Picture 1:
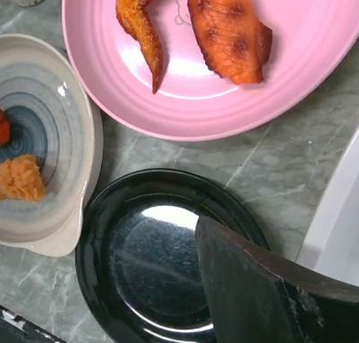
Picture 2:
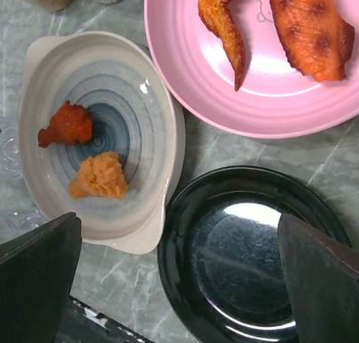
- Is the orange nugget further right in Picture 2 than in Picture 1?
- yes
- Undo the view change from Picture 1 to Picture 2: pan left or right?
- right
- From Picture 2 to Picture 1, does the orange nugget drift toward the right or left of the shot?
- left
